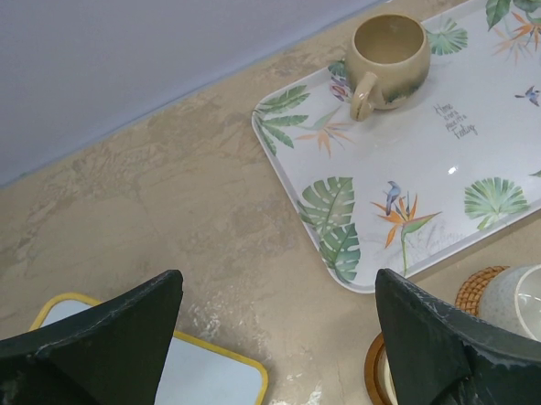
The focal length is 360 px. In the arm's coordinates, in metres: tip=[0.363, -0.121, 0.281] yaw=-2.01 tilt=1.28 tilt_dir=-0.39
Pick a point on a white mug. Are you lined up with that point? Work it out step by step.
White mug: at (535, 302)
Going straight down, the gripper lands at: (326, 344)
Gap right in the image ~ 0.214 m
Gap up in the image ~ 0.034 m
Image right, in the arm's axes = (cos(yaw), sin(yaw)) = (cos(-2.01), sin(-2.01)) = (-0.425, -0.905)
Image up, in the arm's axes = (-sin(yaw), cos(yaw)) = (0.905, -0.425)
Move = gap right * image right + gap up * image up = 0.214 * (-0.425, -0.905) + 0.034 * (0.905, -0.425) = (-0.060, -0.208) m
New position = tip + move = (0.363, -0.121) + (-0.060, -0.208) = (0.303, -0.329) m
Distance to move = sqrt((-0.060)**2 + (-0.208)**2) = 0.216 m
Lined up (within 0.02 m)? 0.216 >= 0.02, so no
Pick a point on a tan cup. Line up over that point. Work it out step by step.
Tan cup: at (389, 52)
Going straight down, the gripper lands at: (326, 344)
Gap right in the image ~ 0.099 m
Gap up in the image ~ 0.344 m
Image right, in the arm's axes = (cos(yaw), sin(yaw)) = (cos(-2.01), sin(-2.01)) = (-0.425, -0.905)
Image up, in the arm's axes = (-sin(yaw), cos(yaw)) = (0.905, -0.425)
Move = gap right * image right + gap up * image up = 0.099 * (-0.425, -0.905) + 0.344 * (0.905, -0.425) = (0.269, -0.236) m
New position = tip + move = (0.363, -0.121) + (0.269, -0.236) = (0.632, -0.357) m
Distance to move = sqrt(0.269**2 + (-0.236)**2) = 0.358 m
Lined up already (within 0.02 m)? 0.358 >= 0.02, so no
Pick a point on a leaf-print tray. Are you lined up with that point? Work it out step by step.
Leaf-print tray: at (397, 189)
Going straight down, the gripper lands at: (326, 344)
Gap right in the image ~ 0.094 m
Gap up in the image ~ 0.174 m
Image right, in the arm's axes = (cos(yaw), sin(yaw)) = (cos(-2.01), sin(-2.01)) = (-0.425, -0.905)
Image up, in the arm's axes = (-sin(yaw), cos(yaw)) = (0.905, -0.425)
Move = gap right * image right + gap up * image up = 0.094 * (-0.425, -0.905) + 0.174 * (0.905, -0.425) = (0.118, -0.159) m
New position = tip + move = (0.363, -0.121) + (0.118, -0.159) = (0.481, -0.280) m
Distance to move = sqrt(0.118**2 + (-0.159)**2) = 0.198 m
Lined up (within 0.02 m)? 0.198 >= 0.02, so no
